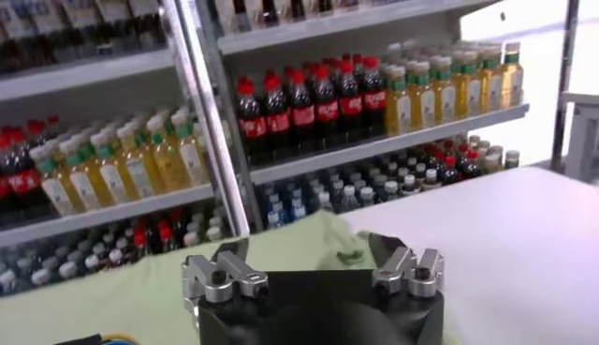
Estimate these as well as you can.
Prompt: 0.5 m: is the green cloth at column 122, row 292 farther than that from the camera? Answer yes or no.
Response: no

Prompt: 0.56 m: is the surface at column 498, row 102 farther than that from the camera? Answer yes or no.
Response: yes

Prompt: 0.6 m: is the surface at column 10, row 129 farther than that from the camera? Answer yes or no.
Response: yes

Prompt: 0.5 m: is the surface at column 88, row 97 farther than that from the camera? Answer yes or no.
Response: yes

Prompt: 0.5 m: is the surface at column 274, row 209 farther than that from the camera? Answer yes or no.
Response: yes

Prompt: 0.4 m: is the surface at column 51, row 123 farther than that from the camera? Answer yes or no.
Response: yes

